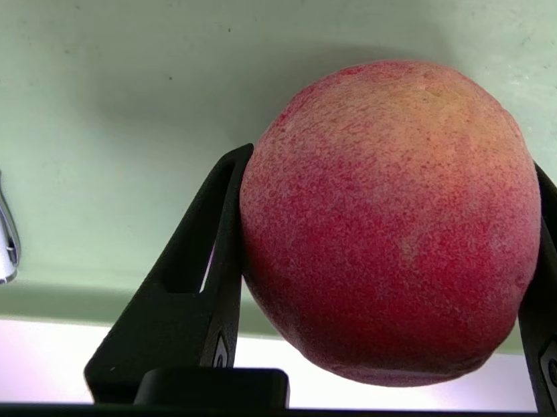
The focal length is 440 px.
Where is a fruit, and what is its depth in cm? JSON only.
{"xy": [390, 197], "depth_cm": 8.1}
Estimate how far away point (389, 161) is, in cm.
8.2
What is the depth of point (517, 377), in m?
0.201
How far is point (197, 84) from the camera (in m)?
0.129
